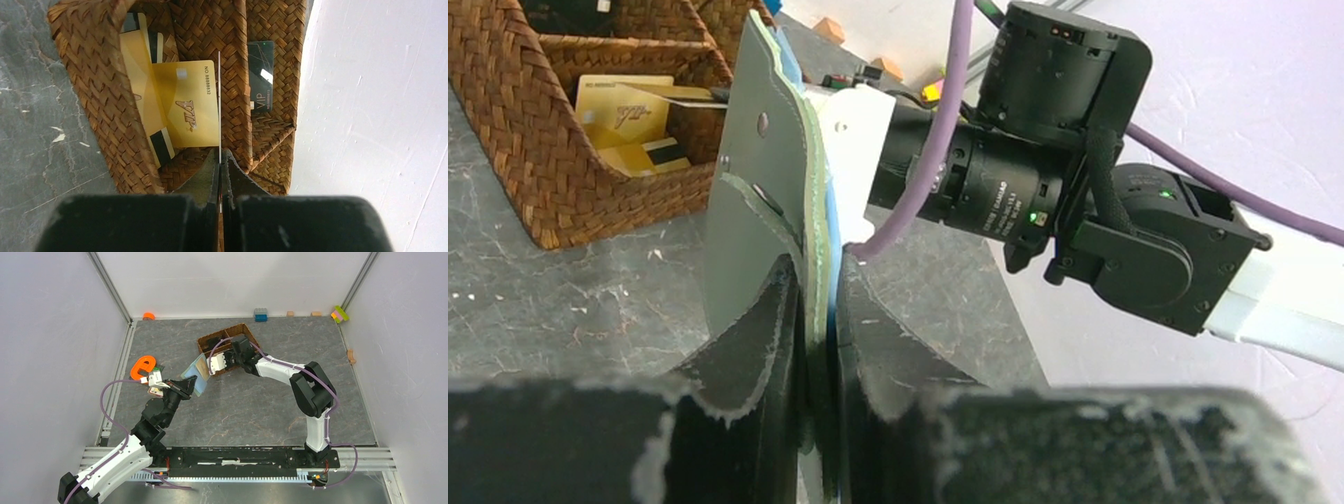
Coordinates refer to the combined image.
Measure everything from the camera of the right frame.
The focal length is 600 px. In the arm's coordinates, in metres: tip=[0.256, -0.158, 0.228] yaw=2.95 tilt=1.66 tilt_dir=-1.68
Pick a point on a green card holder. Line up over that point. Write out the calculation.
Green card holder: pixel (764, 188)
Spot straight below the gripper: (461, 501)
Error right in the image ≈ -0.013 m (measured in the arm's xy plane; from this camera angle, the point appears right of the landing spot)
Error up in the image ≈ 0.026 m
Image right, in the arm's axes = (cos(yaw), sin(yaw)) = (cos(2.95), sin(2.95)) = (-0.982, 0.190)
Image up, in the arm's axes = (-sin(yaw), cos(yaw)) = (-0.190, -0.982)
Move = error right × image right + error up × image up = -0.013 × (-0.982, 0.190) + 0.026 × (-0.190, -0.982) = (0.008, -0.028) m
Target = tip + move = (0.256, -0.158) + (0.008, -0.028) = (0.264, -0.186) m
Distance to move = √(0.008² + (-0.028)²) = 0.029 m
Lined up before moving (within 0.02 m)? 0.029 ≥ 0.02, so no
